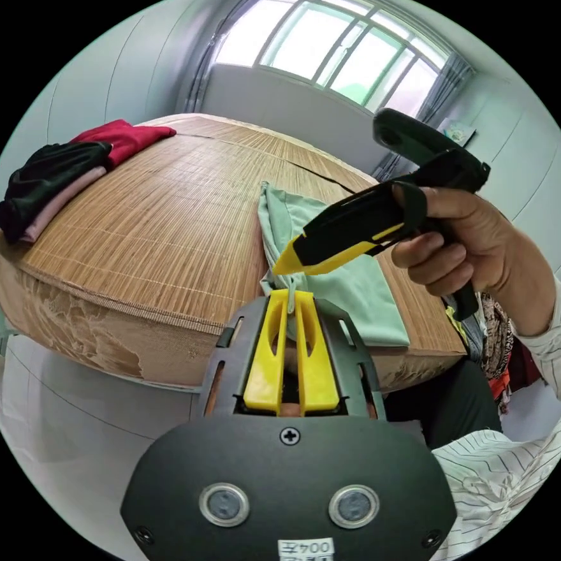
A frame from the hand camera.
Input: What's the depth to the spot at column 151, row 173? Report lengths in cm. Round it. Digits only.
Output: 39
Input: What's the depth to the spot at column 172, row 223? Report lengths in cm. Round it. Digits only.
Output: 30
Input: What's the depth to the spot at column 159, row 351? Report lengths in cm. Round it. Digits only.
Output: 21
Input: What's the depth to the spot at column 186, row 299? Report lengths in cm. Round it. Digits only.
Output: 22
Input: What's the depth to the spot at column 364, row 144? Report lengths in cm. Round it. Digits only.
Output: 198
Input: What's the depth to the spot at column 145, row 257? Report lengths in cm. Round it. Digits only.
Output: 24
